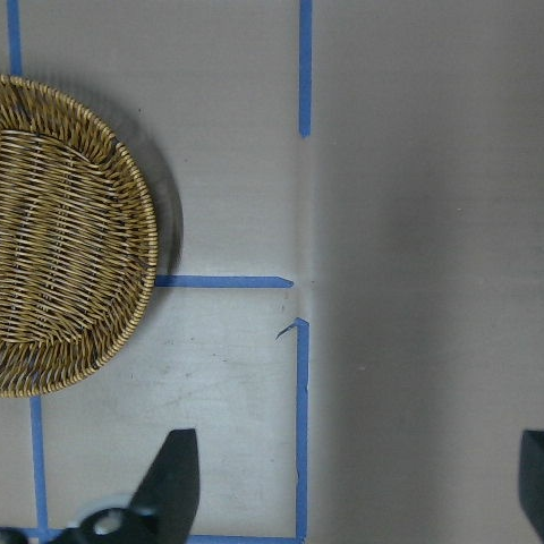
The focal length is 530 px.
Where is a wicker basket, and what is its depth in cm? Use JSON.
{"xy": [53, 295], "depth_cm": 44.7}
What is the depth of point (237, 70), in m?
0.417
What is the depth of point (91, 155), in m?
0.423
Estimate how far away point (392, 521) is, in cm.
48.4
